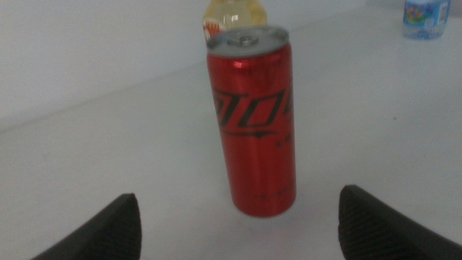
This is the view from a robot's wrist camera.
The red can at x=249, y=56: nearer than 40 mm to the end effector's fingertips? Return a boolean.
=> false
